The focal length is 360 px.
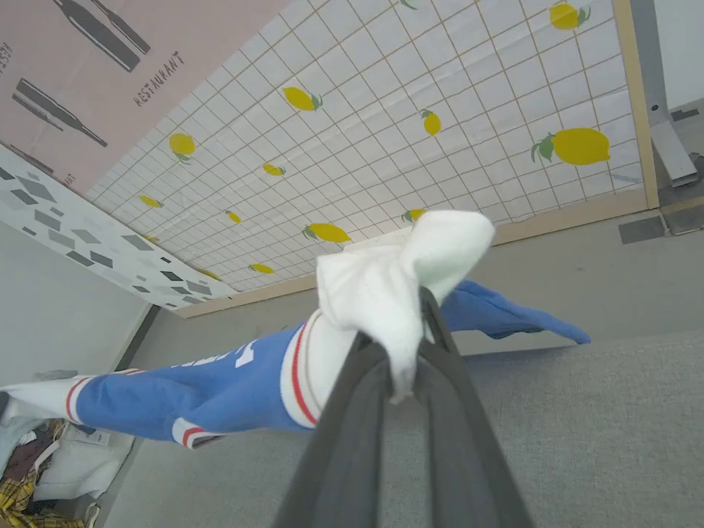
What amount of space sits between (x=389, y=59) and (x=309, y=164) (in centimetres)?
28.5

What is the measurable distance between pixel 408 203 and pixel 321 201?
0.676 feet

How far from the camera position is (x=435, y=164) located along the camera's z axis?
2.241 ft

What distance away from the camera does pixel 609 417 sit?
0.741 feet

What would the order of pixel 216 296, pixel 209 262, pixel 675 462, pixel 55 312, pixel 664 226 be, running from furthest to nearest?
1. pixel 55 312
2. pixel 216 296
3. pixel 209 262
4. pixel 664 226
5. pixel 675 462

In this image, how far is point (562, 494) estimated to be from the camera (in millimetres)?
216

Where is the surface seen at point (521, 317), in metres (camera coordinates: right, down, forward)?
(0.089, 0.028, 0.181)

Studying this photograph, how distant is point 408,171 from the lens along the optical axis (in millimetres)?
717

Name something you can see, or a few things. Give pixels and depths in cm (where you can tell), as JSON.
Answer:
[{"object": "grey table", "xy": [655, 441], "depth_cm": 20.1}, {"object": "garment", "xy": [215, 391]}]

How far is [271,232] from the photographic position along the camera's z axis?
101.3 centimetres

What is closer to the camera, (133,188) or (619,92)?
(619,92)

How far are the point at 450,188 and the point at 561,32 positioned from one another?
1.062 ft

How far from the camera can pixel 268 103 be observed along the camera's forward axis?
0.67 metres

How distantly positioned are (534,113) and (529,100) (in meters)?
0.02

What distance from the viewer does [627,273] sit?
0.59m

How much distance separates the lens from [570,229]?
2.354 feet

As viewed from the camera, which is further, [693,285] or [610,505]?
[693,285]

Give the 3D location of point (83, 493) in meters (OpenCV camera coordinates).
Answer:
(-0.987, 0.846, 1.396)
